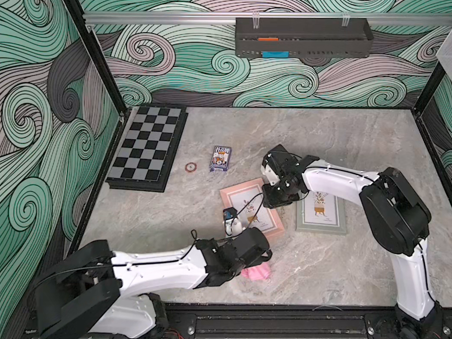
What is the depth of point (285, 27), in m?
0.973
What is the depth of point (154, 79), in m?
1.163
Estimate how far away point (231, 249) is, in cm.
65.1
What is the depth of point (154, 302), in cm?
65.5
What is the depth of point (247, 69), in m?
1.150
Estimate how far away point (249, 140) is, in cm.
113.6
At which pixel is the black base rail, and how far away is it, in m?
(183, 328), 0.749 m
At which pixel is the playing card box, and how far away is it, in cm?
(219, 162), 105.1 cm
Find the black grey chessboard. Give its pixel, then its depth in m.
(142, 158), 1.038 m
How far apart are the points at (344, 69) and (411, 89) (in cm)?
29.3
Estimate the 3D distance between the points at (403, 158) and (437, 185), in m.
0.136
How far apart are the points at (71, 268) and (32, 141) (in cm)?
47.8
